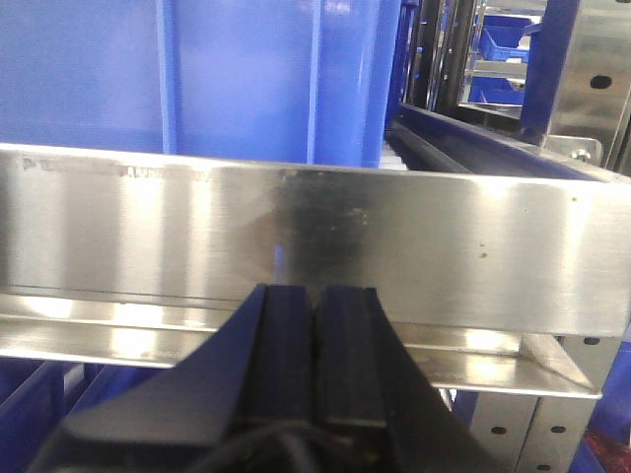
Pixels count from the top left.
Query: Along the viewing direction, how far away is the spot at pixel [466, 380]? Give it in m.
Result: roughly 0.224m
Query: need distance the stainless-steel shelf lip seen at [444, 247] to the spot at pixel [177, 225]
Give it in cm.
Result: roughly 11.6cm
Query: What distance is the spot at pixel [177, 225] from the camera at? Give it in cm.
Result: roughly 21.3cm
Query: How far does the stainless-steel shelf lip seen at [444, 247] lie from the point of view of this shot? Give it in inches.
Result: roughly 8.3in
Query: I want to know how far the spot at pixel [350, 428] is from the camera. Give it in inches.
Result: roughly 2.7in
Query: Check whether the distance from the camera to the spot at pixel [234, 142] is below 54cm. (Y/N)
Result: Y
